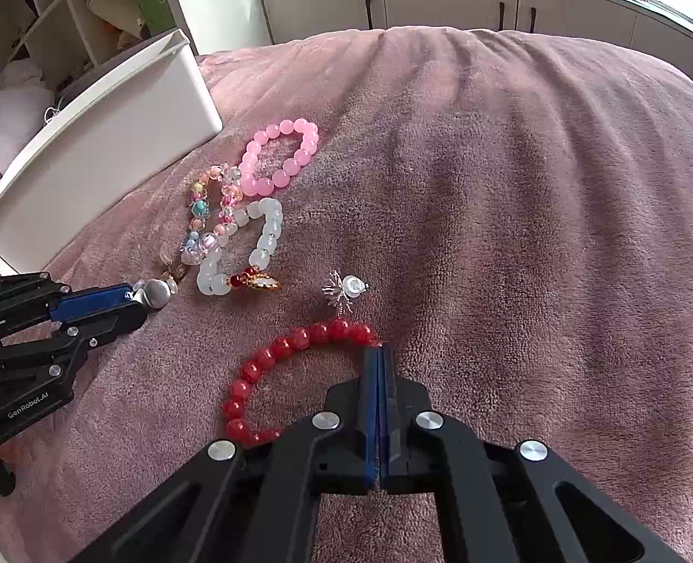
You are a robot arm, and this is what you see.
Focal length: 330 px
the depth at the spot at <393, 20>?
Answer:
About 68.4 centimeters.
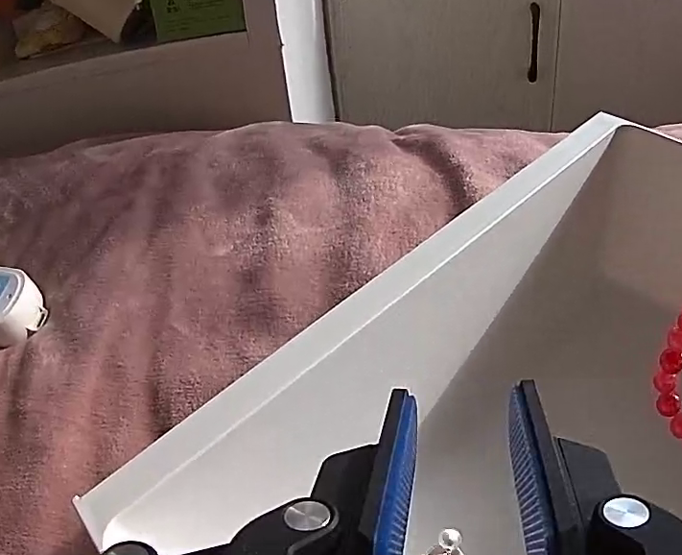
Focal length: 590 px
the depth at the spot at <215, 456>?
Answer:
About 17.0 centimeters.
